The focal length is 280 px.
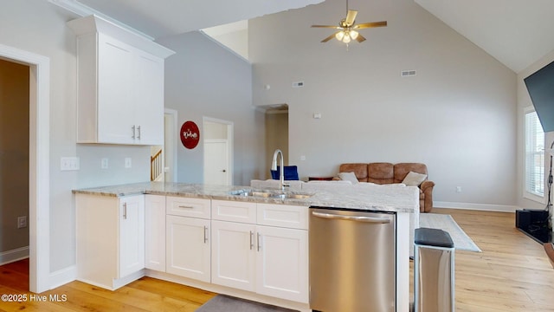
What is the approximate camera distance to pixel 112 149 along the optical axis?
3115mm

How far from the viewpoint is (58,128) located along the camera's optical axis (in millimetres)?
2615

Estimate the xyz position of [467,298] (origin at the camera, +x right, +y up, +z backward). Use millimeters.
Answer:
(1628, -1220, -2398)

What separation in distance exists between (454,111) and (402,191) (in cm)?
412

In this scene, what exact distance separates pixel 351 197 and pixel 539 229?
13.5 feet

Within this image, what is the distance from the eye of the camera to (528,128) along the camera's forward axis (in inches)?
214

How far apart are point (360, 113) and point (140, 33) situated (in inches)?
210

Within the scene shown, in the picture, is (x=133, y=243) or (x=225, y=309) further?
(x=133, y=243)

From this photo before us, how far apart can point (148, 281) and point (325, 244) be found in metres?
1.83

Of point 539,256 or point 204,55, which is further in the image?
point 204,55

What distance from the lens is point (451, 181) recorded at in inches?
251

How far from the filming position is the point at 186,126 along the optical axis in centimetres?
544

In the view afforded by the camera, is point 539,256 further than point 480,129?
No

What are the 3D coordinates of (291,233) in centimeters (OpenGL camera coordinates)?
(11, -58, -211)

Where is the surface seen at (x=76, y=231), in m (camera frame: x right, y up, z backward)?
(-1.96, -0.74, -2.74)

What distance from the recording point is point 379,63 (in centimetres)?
690

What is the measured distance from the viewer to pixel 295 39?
25.2 feet

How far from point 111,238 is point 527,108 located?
23.4ft

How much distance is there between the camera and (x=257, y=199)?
2223mm

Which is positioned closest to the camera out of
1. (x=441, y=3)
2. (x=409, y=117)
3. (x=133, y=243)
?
(x=133, y=243)

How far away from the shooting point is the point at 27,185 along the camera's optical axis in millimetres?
3346

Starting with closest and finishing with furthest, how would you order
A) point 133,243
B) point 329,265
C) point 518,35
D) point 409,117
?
point 329,265 < point 133,243 < point 518,35 < point 409,117

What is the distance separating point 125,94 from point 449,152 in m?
6.52
